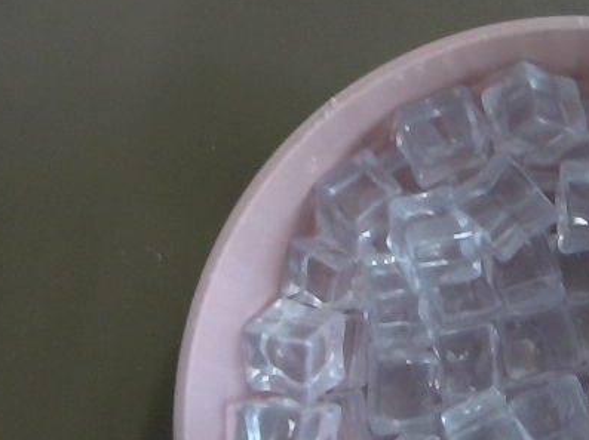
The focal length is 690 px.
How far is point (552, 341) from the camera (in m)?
0.219
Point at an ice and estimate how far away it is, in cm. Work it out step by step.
Pixel: (295, 338)
Edges: (245, 350), (341, 350)
Size in the image = 341 − 245 = 96 px
True size ≈ 2.8 cm
Depth = focal length × true size / size in the image = 690 × 2.8 / 96 = 20.1 cm
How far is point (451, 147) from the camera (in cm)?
20.7
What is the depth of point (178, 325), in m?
0.267
